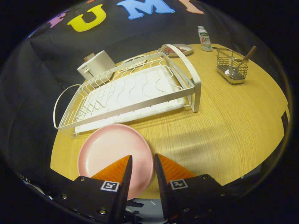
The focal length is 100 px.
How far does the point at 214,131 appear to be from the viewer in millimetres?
157

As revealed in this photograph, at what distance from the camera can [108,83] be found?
40.0 centimetres

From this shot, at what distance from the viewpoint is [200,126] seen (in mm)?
176

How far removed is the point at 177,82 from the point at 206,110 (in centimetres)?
13.8

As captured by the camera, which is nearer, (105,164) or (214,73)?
(105,164)

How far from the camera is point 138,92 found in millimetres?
310

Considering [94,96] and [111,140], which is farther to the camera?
[94,96]

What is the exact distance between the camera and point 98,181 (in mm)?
58

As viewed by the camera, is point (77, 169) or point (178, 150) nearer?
point (178, 150)

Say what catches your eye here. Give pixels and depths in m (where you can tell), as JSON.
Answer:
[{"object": "leaning spoon", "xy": [249, 53]}, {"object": "pink plate", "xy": [110, 152], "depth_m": 0.201}, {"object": "basket", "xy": [231, 66]}, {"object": "desk", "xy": [220, 131], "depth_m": 0.151}]

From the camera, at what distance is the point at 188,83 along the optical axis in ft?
0.552

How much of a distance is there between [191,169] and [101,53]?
0.635m

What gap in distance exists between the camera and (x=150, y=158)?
0.509 ft

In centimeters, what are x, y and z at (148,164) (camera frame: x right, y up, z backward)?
(0.0, -10.6, -15.5)

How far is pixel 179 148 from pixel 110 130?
164mm

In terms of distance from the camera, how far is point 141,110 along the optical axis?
0.241 meters

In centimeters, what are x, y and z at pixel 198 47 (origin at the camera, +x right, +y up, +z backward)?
(34.6, 51.3, -50.0)

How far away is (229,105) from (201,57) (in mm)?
362
